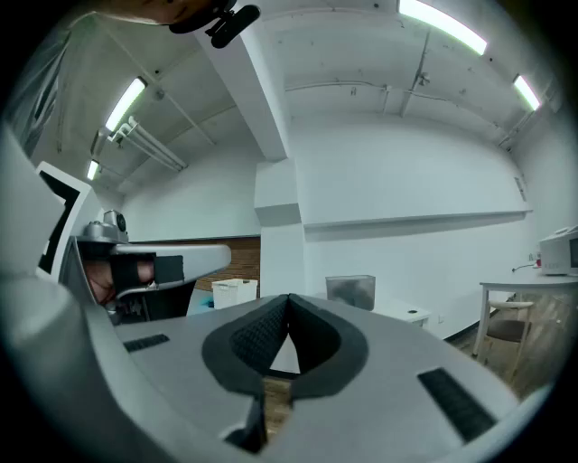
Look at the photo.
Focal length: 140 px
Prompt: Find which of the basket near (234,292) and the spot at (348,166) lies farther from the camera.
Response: The spot at (348,166)

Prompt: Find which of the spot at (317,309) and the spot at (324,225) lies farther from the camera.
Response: The spot at (324,225)

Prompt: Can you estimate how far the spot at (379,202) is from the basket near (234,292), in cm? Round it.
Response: 141 centimeters

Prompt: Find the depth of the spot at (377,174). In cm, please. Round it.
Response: 117 centimeters

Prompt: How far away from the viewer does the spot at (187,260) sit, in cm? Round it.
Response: 9 centimeters

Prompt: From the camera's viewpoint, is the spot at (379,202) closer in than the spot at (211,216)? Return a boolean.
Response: True

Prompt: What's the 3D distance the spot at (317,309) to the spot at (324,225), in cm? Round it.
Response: 125 centimeters

